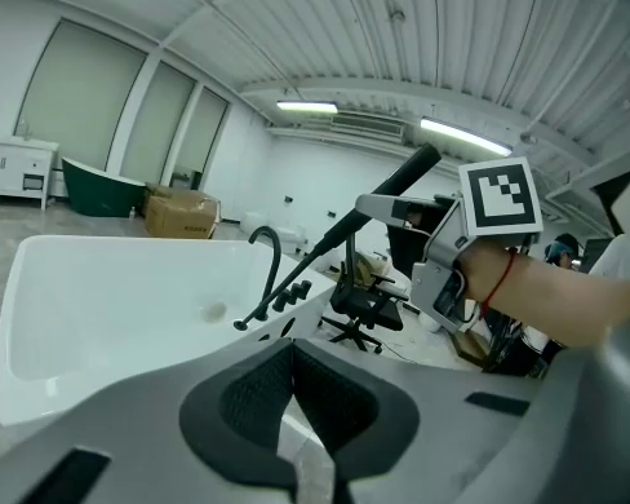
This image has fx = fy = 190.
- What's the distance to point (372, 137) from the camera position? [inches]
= 127.6
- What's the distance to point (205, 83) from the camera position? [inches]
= 99.6
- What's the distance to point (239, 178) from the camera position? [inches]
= 166.6
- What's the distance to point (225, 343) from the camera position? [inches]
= 18.6
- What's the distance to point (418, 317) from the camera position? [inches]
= 124.5
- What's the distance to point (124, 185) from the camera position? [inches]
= 73.7
